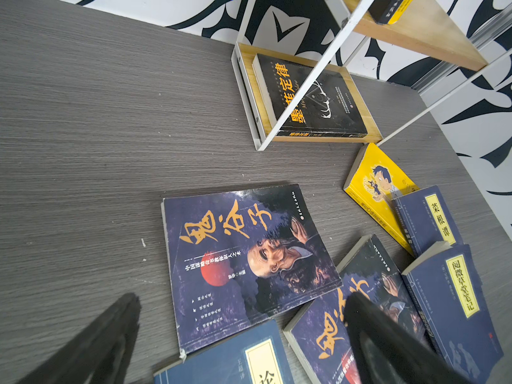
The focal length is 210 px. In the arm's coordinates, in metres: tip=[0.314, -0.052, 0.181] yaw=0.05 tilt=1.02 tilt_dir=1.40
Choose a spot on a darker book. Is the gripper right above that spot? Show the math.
Darker book: at (315, 332)
Going straight down, the gripper lands at: (188, 311)
Offset right in the picture ≈ 0.152 m
Offset up in the picture ≈ -0.022 m
Picture right, in the arm's axes = (cos(yaw), sin(yaw)) = (cos(0.05), sin(0.05)) = (0.999, 0.050)
Picture up, in the arm's axes = (-sin(yaw), cos(yaw)) = (-0.050, 0.999)
Move = offset right * picture right + offset up * picture up = 0.152 * (0.999, 0.050) + (-0.022) * (-0.050, 0.999) = (0.153, -0.014) m
Goal = tip + move = (0.314, -0.052) + (0.153, -0.014) = (0.467, -0.066) m
Length of the move = sqrt(0.153^2 + (-0.014)^2) = 0.154 m
Lined up (within 0.02 m)? 0.154 >= 0.02, so no
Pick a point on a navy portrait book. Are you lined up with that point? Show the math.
Navy portrait book: at (441, 276)
Going straight down, the gripper lands at: (188, 311)
Offset right in the picture ≈ 0.395 m
Offset up in the picture ≈ 0.043 m
Picture right, in the arm's axes = (cos(yaw), sin(yaw)) = (cos(0.05), sin(0.05)) = (0.999, 0.050)
Picture up, in the arm's axes = (-sin(yaw), cos(yaw)) = (-0.050, 0.999)
Move = offset right * picture right + offset up * picture up = 0.395 * (0.999, 0.050) + 0.043 * (-0.050, 0.999) = (0.392, 0.063) m
Goal = tip + move = (0.314, -0.052) + (0.392, 0.063) = (0.706, 0.011) m
Length of the move = sqrt(0.392^2 + 0.063^2) = 0.397 m
Lined up (within 0.02 m)? 0.397 >= 0.02, so no
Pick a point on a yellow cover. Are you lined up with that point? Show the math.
Yellow cover: at (377, 181)
Going straight down, the gripper lands at: (188, 311)
Offset right in the picture ≈ 0.339 m
Offset up in the picture ≈ 0.204 m
Picture right, in the arm's axes = (cos(yaw), sin(yaw)) = (cos(0.05), sin(0.05)) = (0.999, 0.050)
Picture up, in the arm's axes = (-sin(yaw), cos(yaw)) = (-0.050, 0.999)
Move = offset right * picture right + offset up * picture up = 0.339 * (0.999, 0.050) + 0.204 * (-0.050, 0.999) = (0.328, 0.221) m
Goal = tip + move = (0.314, -0.052) + (0.328, 0.221) = (0.642, 0.169) m
Length of the move = sqrt(0.328^2 + 0.221^2) = 0.396 m
Lined up (within 0.02 m)? 0.396 >= 0.02, so no
